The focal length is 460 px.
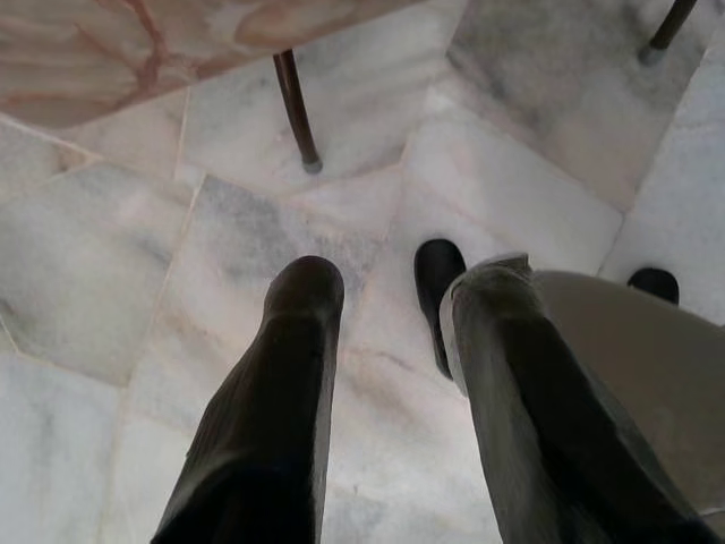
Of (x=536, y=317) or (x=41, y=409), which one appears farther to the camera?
(x=41, y=409)

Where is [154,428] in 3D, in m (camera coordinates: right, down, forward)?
(-0.305, 0.228, 0.671)

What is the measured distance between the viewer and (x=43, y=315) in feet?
2.20

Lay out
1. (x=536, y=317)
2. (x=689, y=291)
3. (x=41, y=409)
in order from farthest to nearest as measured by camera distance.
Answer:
(x=41, y=409) → (x=689, y=291) → (x=536, y=317)

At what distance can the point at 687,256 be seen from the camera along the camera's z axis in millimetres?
614

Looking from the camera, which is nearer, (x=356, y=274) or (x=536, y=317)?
(x=536, y=317)

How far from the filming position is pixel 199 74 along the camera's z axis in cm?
38.7

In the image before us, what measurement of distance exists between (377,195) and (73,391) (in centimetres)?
53.0

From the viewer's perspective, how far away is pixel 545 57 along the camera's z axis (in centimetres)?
61.2

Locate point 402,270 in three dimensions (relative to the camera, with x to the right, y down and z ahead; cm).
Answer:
(5.5, -0.4, 63.5)

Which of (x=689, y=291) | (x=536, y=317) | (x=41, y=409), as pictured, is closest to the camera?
(x=536, y=317)

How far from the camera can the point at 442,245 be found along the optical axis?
0.62 m

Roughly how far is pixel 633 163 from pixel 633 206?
0.190 ft

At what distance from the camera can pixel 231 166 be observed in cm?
63.8

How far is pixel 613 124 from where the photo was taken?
612 mm

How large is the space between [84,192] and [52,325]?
7.95 inches

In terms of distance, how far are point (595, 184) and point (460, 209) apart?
7.27 inches

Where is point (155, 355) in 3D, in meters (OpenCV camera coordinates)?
(-0.299, 0.118, 0.663)

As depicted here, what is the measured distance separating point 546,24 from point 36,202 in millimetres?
756

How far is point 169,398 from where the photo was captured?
0.67 m

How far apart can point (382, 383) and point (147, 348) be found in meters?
0.34

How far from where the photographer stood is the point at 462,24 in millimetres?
615
